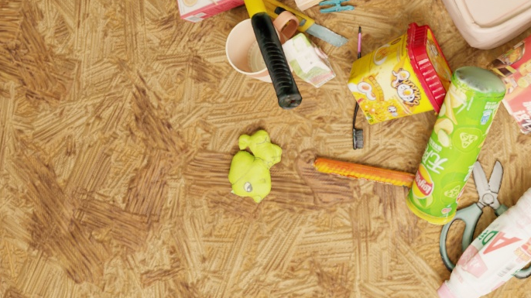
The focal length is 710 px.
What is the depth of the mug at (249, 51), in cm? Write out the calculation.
Opposite edges: (287, 11), (251, 78)
Physical size across the view ~ 11.4 cm
Size in pixels = sqrt((287 - 251)**2 + (78 - 11)**2) = 76 px
Depth = focal length * physical size / size in pixels = 710 * 11.4 / 76 = 106.5 cm
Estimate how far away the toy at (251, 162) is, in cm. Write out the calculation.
Opposite edges: (265, 130), (242, 196)
Physical size across the view ~ 10.7 cm
Size in pixels = sqrt((265 - 242)**2 + (196 - 130)**2) = 70 px
Depth = focal length * physical size / size in pixels = 710 * 10.7 / 70 = 108.5 cm
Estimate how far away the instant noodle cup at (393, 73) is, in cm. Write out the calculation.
Opposite edges: (357, 102), (444, 55)
Physical size across the view ~ 14.1 cm
Size in pixels = sqrt((444 - 357)**2 + (102 - 55)**2) = 99 px
Depth = focal length * physical size / size in pixels = 710 * 14.1 / 99 = 101.1 cm
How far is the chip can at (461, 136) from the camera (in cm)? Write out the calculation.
Opposite edges: (485, 68), (422, 219)
Physical size across the view ~ 21.8 cm
Size in pixels = sqrt((485 - 422)**2 + (219 - 68)**2) = 164 px
Depth = focal length * physical size / size in pixels = 710 * 21.8 / 164 = 94.4 cm
